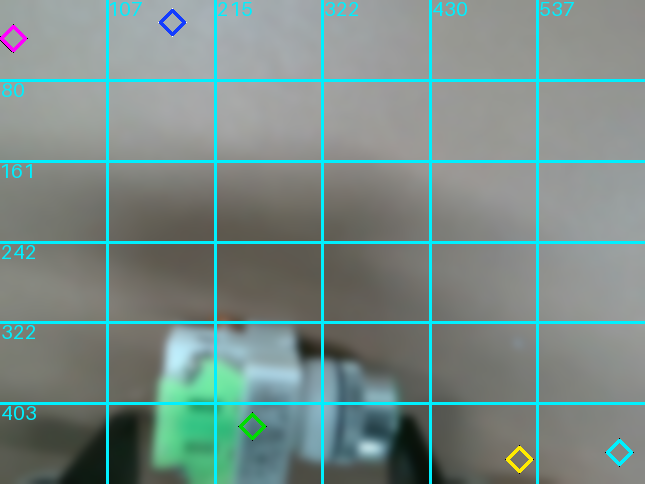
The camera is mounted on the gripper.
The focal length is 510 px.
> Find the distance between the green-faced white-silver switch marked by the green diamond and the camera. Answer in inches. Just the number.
4.9
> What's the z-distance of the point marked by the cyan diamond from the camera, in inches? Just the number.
6.9
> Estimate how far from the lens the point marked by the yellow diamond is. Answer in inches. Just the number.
6.7
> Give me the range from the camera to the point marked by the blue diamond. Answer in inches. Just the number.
4.9
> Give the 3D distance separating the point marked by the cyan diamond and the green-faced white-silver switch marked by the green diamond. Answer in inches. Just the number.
5.2
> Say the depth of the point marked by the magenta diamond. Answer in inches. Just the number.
4.8
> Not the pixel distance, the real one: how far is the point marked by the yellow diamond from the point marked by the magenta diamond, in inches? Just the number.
7.7
